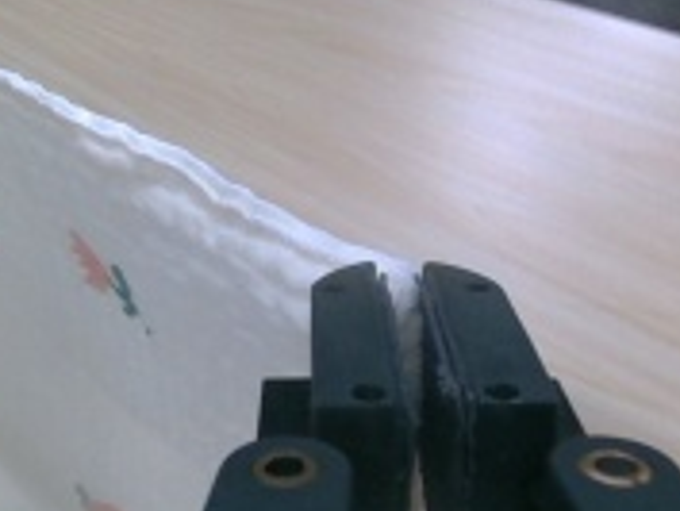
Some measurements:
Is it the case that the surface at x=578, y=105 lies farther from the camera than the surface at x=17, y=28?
nope
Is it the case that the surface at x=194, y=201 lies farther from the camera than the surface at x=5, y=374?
nope
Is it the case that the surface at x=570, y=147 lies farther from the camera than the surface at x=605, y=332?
yep
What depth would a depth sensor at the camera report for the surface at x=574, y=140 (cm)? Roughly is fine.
38 cm
